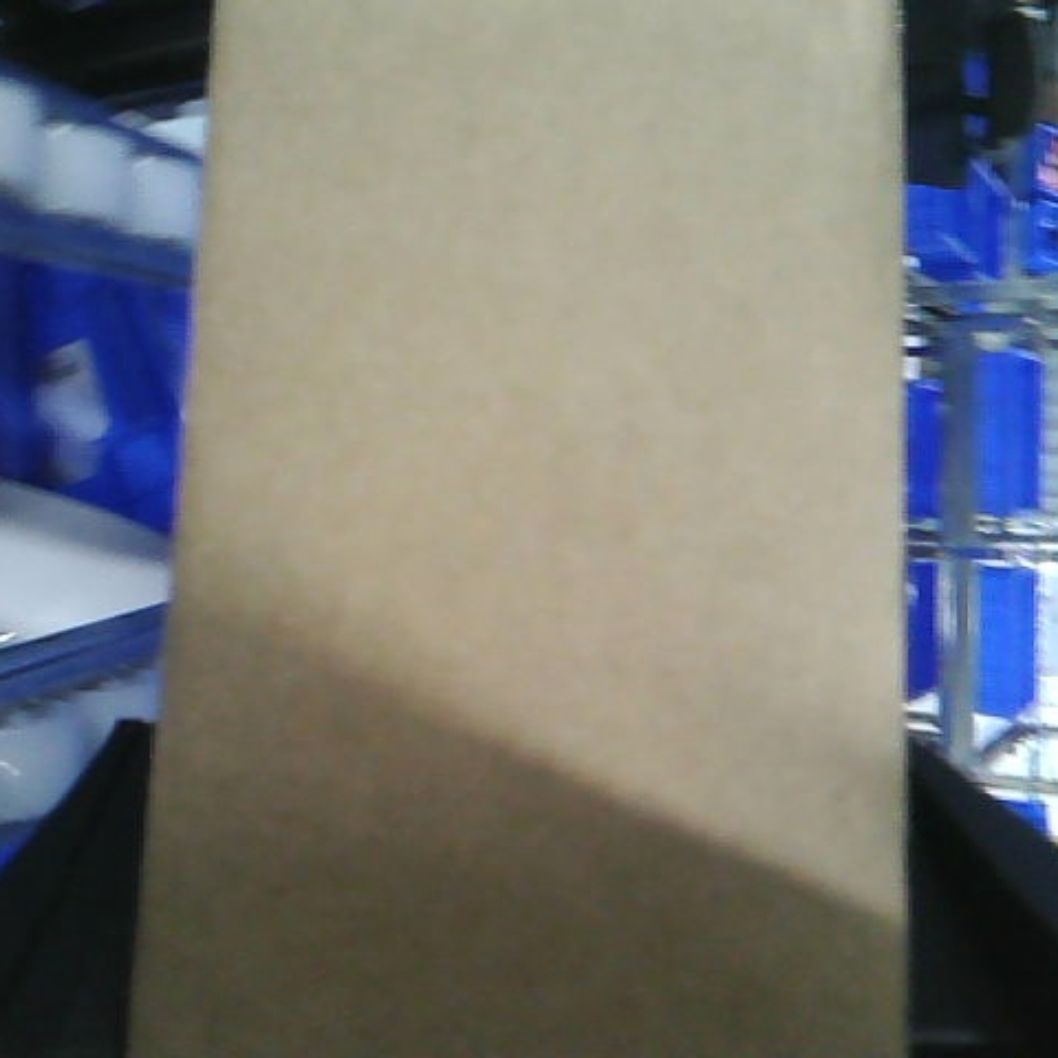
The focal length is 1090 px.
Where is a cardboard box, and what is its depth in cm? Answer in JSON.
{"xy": [541, 530], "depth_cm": 8.5}
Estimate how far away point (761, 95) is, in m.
0.089
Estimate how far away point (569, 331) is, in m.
0.086
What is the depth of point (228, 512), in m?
0.086
